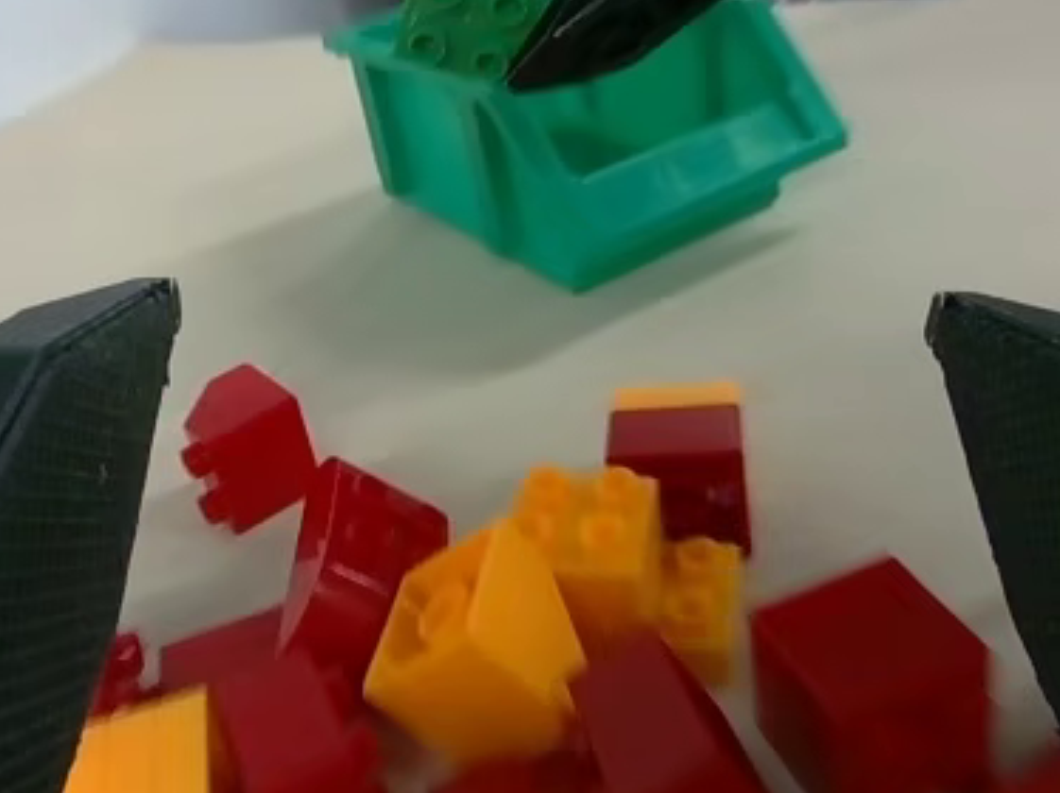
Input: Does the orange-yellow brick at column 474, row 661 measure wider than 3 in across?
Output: No.
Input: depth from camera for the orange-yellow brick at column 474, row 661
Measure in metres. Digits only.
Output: 0.194
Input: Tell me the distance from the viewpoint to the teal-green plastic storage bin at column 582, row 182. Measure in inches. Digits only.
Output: 14.8
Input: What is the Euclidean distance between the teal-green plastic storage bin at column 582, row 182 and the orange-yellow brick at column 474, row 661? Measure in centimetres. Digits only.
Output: 20.8
